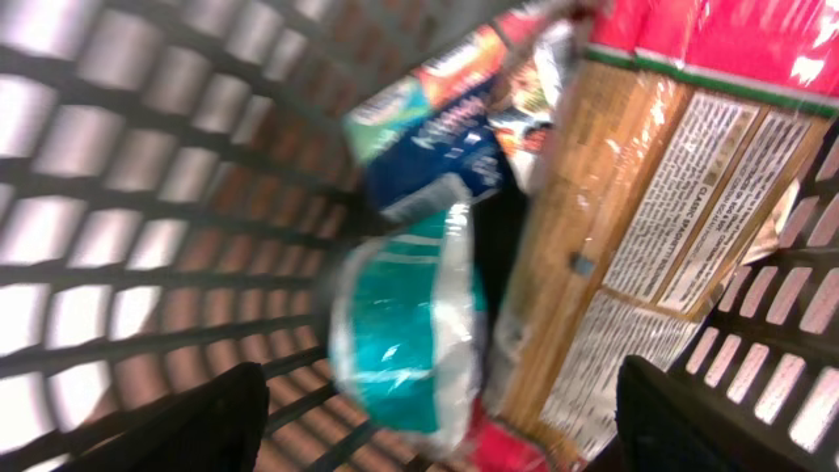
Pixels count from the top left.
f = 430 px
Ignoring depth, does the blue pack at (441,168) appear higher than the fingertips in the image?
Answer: Yes.
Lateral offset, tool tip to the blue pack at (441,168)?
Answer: The lateral offset of the blue pack at (441,168) from the gripper fingertips is 1.0 cm to the right.
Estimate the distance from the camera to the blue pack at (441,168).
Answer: Relative to the camera, the blue pack at (441,168) sits at a depth of 22.8 cm.
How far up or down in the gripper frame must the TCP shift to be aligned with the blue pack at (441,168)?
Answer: In the gripper frame, the vertical correction needed to align with the blue pack at (441,168) is 0.5 cm up.
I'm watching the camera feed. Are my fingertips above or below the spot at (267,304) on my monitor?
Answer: The fingertips appear below the spot at (267,304) in the camera image.
